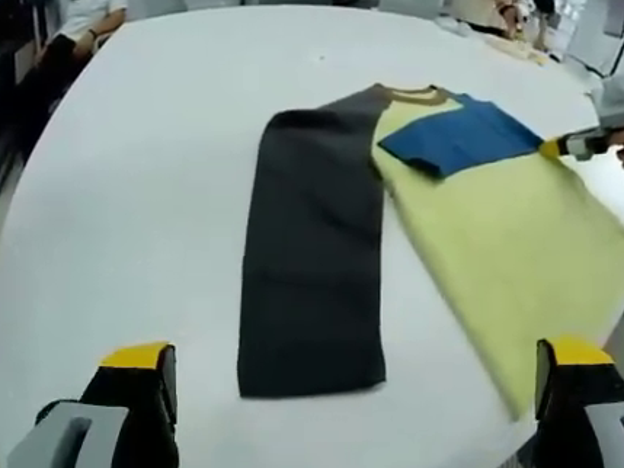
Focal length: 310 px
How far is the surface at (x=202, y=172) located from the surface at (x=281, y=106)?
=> Approximately 14.8 cm.
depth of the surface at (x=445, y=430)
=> Somewhere near 15.2 cm.
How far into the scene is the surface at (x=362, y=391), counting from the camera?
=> Depth: 17.0 cm.
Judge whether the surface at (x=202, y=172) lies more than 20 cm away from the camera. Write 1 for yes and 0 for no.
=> 1
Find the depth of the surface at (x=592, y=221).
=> Roughly 28.4 cm from the viewpoint.
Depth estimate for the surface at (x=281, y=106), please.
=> 36.6 cm.
